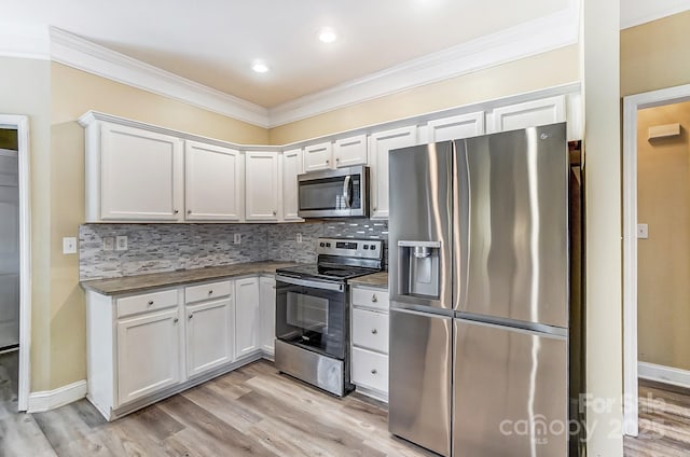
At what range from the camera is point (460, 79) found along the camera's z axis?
9.11ft

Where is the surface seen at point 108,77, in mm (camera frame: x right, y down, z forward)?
(-1966, -1258, 2768)

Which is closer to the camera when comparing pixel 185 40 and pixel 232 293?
pixel 185 40

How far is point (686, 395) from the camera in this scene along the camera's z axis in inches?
103

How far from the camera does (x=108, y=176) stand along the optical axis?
2.51m

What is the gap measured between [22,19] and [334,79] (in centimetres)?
235

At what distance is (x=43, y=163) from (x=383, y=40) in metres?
2.70

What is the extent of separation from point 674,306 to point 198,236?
14.3ft

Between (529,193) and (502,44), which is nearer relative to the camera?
(529,193)

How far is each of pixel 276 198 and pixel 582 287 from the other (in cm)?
279

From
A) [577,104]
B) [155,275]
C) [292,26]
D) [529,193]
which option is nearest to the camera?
[529,193]

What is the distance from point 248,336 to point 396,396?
5.47 feet

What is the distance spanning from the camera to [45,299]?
2.45 meters

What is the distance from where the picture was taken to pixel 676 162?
111 inches

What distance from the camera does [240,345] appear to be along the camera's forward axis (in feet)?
10.2

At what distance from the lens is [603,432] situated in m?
1.59

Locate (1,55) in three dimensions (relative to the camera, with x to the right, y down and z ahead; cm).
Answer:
(-245, -124, 238)

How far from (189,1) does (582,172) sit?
2.56m

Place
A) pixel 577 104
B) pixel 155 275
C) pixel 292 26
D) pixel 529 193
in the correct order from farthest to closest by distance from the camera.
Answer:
pixel 155 275 > pixel 292 26 > pixel 577 104 > pixel 529 193

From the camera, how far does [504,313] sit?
1.69m

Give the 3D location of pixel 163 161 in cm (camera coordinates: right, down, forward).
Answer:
(-154, -57, 283)

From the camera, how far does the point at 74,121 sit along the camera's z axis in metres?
2.58

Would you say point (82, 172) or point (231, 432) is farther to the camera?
point (82, 172)
